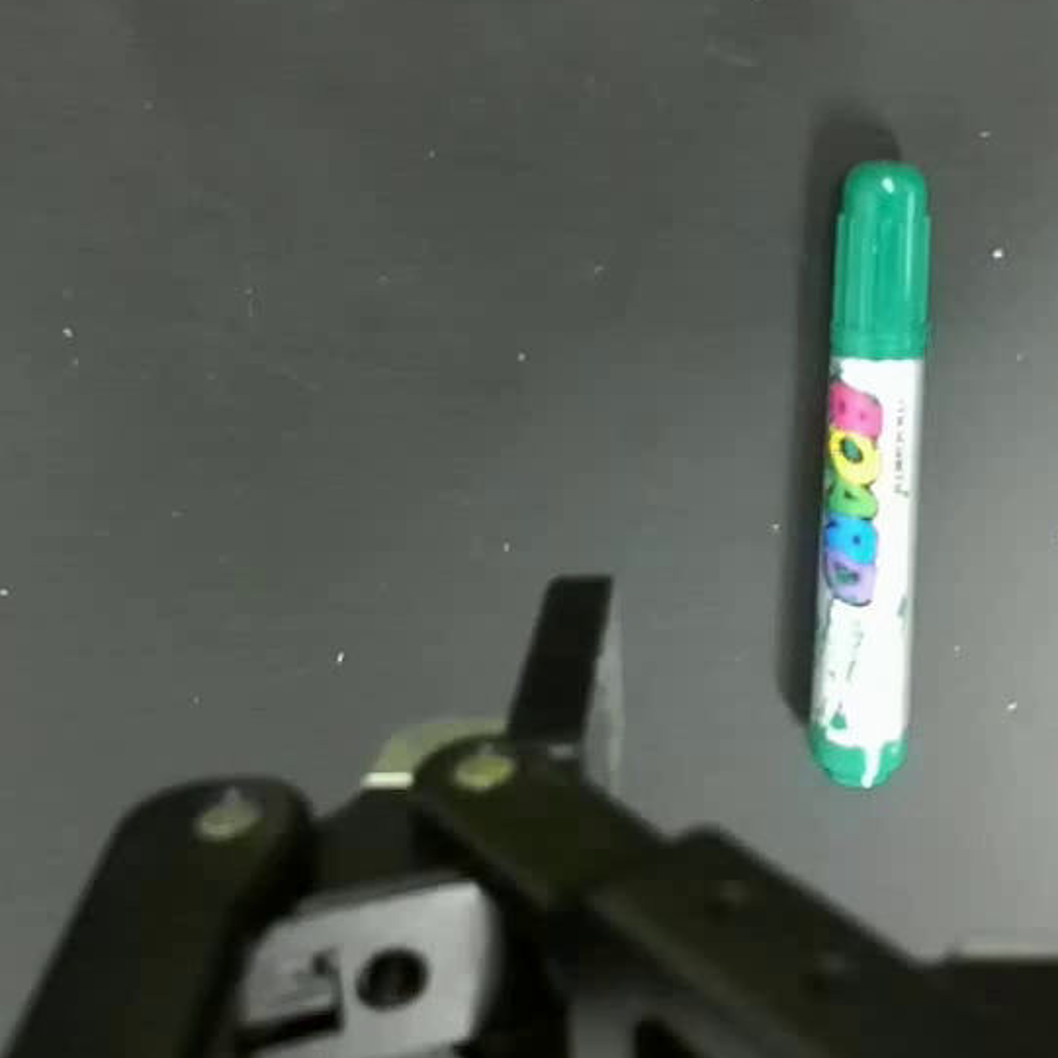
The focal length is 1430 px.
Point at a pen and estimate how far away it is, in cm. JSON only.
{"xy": [879, 268], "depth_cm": 24.9}
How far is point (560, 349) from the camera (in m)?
0.27
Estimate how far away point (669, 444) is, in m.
0.27
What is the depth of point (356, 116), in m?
0.25
